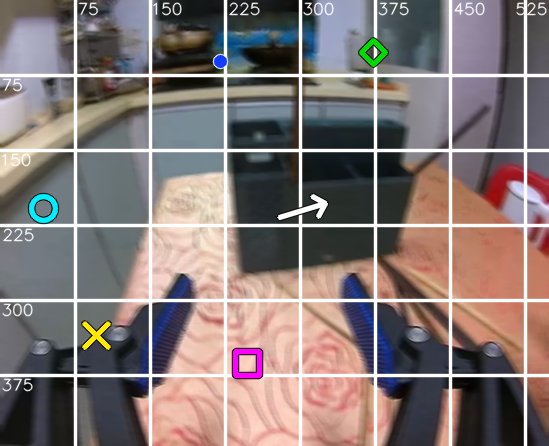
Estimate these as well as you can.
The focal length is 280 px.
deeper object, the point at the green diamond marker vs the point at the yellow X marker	the point at the green diamond marker
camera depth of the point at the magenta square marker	23 cm
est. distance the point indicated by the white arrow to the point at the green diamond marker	147 cm
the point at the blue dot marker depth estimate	139 cm
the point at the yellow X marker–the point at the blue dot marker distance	148 cm
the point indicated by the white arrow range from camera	29 cm
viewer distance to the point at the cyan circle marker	51 cm
